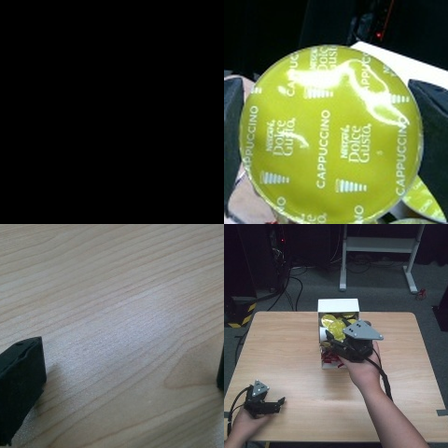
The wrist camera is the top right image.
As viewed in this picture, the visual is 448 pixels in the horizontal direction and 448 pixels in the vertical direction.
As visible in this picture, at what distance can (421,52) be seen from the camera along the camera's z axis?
172.0 centimetres

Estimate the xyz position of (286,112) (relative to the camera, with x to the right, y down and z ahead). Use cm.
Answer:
(-1.4, 0.0, 8.5)

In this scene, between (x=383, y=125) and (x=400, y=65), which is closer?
(x=383, y=125)

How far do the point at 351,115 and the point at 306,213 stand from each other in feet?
0.093

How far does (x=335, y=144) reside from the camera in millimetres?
84

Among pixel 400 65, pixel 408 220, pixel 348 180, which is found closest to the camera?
pixel 348 180

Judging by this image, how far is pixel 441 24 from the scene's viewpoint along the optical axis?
5.200ft

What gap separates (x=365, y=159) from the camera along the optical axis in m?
0.084

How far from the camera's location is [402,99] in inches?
3.41

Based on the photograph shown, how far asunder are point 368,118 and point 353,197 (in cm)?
2.1

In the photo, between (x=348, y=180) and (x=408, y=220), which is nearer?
(x=348, y=180)

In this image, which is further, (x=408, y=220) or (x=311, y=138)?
(x=408, y=220)

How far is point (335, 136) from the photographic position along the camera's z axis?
84mm

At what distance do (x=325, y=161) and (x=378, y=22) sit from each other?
1950 mm

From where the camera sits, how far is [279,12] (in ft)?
4.512

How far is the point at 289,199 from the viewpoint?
84 mm

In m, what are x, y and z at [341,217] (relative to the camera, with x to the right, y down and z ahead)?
(0.001, 0.027, 0.083)

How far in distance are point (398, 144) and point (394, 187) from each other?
1.1 cm

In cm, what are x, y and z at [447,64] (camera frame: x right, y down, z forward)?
(54.4, -24.1, 160.5)

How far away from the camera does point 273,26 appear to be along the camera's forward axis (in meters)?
1.425

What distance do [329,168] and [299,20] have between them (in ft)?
4.384

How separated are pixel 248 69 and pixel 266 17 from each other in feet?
0.933

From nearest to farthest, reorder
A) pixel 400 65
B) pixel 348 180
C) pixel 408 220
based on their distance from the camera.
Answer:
pixel 348 180
pixel 408 220
pixel 400 65
